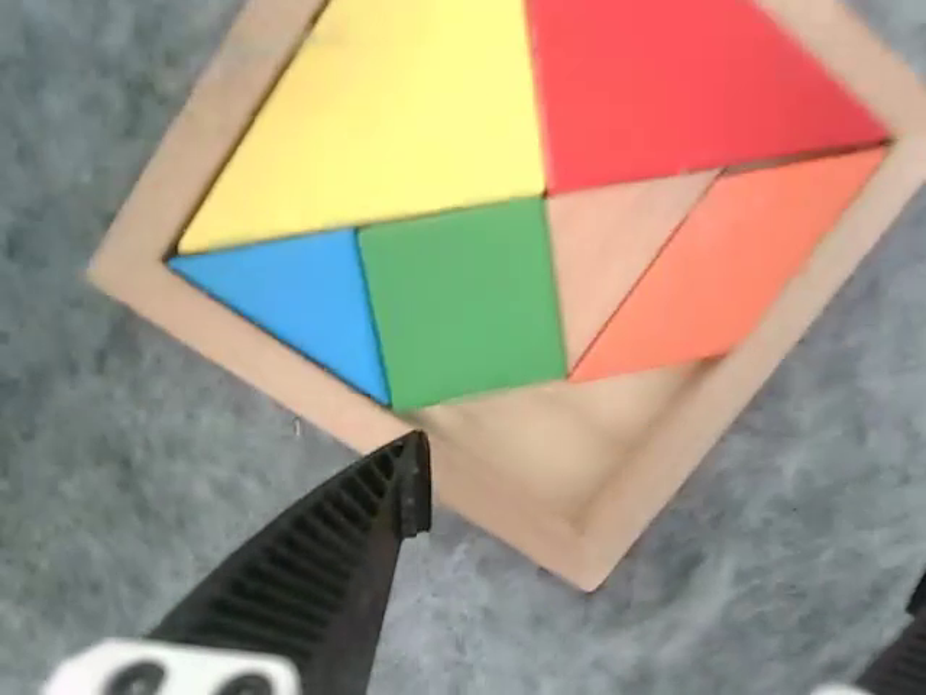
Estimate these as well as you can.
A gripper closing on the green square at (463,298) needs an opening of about 4 centimetres.
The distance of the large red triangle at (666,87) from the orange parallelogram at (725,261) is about 4 centimetres.
